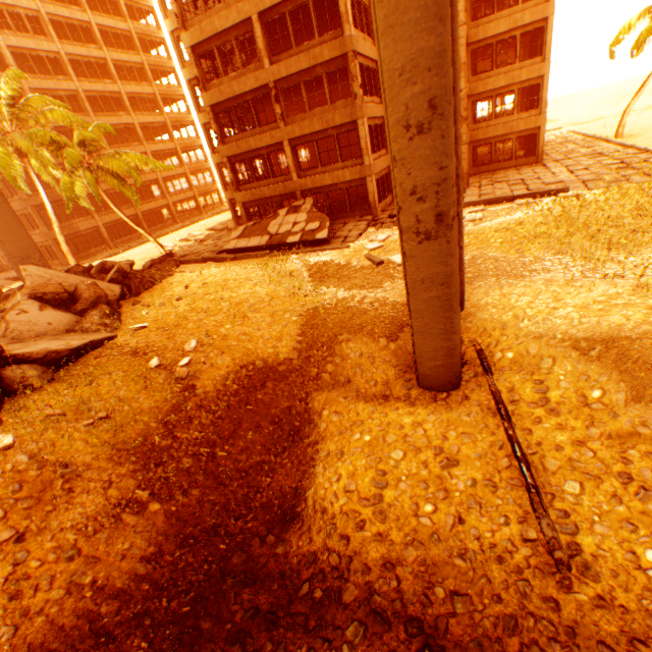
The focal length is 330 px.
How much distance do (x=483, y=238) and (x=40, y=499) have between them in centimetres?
1633

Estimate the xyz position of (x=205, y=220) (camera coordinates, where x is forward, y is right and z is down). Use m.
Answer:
(39.94, -14.79, -12.92)

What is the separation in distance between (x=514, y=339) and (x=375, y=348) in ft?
13.3

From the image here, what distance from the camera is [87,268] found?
674 inches

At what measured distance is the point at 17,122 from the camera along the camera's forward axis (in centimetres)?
1819

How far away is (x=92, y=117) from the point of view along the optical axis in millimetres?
33469

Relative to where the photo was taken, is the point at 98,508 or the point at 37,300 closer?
the point at 98,508

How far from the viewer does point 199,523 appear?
6.66 m

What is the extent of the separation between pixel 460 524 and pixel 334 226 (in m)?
18.0

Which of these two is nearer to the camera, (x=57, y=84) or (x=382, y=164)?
(x=382, y=164)

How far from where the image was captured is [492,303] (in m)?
10.7

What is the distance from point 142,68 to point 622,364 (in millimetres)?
52727

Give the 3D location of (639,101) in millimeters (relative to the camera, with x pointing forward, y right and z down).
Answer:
(70125, 67386, -48321)

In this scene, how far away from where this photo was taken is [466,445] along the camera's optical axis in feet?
24.8

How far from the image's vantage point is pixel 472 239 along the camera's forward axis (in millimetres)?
14492

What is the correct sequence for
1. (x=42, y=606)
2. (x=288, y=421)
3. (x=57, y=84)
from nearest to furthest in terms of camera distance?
(x=42, y=606) < (x=288, y=421) < (x=57, y=84)

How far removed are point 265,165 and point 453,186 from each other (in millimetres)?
23471

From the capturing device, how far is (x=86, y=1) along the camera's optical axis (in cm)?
3319

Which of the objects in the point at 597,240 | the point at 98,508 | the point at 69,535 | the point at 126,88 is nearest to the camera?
the point at 69,535

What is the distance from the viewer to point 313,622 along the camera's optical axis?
209 inches

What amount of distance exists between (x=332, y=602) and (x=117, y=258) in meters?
28.8

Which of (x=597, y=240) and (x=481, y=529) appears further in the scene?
(x=597, y=240)

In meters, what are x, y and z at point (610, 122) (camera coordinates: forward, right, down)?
(37.88, 33.08, -23.61)
